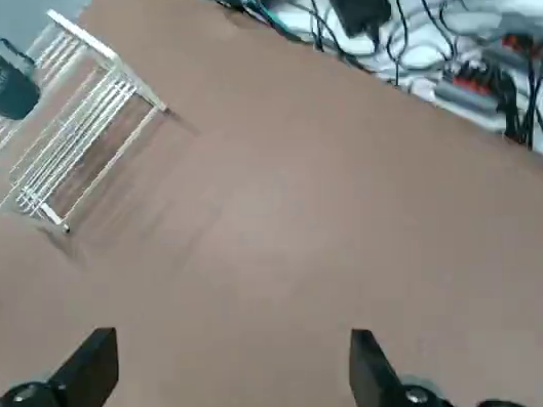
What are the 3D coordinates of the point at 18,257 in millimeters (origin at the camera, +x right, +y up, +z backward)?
(-490, -106, -750)

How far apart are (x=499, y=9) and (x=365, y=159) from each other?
337mm

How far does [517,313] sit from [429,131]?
0.29 metres

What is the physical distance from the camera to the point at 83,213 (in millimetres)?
746

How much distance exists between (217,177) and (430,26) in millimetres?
458

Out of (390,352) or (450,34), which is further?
(450,34)

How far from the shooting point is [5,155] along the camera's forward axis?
2.700 ft

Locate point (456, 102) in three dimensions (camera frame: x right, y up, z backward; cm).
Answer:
(29.6, 16.3, -64.9)

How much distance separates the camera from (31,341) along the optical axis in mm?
695

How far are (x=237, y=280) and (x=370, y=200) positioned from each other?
0.25 metres

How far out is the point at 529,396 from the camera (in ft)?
1.72

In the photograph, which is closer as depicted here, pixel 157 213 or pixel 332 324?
pixel 332 324

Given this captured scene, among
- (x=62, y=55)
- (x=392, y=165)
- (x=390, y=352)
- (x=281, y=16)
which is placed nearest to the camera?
(x=390, y=352)

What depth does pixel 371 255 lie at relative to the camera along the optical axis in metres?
0.61

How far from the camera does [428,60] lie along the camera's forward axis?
684mm

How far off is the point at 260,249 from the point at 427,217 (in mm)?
264

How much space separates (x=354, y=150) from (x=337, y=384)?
36.5 centimetres

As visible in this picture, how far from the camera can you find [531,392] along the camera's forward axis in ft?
1.72

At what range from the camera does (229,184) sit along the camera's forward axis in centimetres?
69.8

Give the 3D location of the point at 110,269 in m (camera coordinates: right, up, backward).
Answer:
(-0.289, -0.118, -0.701)

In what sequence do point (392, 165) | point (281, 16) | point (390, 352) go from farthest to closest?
point (281, 16), point (392, 165), point (390, 352)

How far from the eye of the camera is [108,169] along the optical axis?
75.8 centimetres
